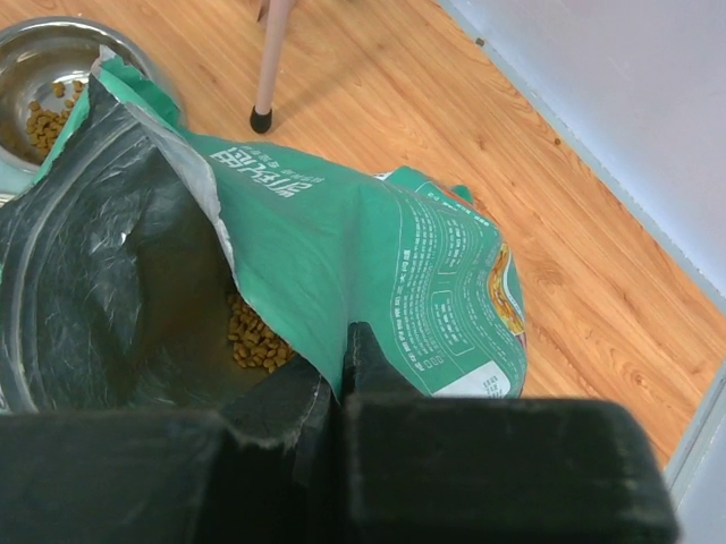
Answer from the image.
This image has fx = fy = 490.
1. Which is closer: the spot at [461, 105], the spot at [462, 261]? Reply in plain English.
The spot at [462, 261] is closer.
2. What's the length of the vector from the spot at [393, 222] to the spot at [672, 200]? Reply in plain English.
I get 54.2 centimeters.
3. How far away does the spot at [627, 382] sit from the point where this was shot? Reply in plain English.
About 54.1 centimeters from the camera.
4. Is the separation between the spot at [497, 61] and the camera under 97 centimeters? Return a boolean.
True
5. Length of the straight line joining the spot at [125, 160] and the spot at [462, 261]? Reply in plain English.
About 12.4 centimeters apart.
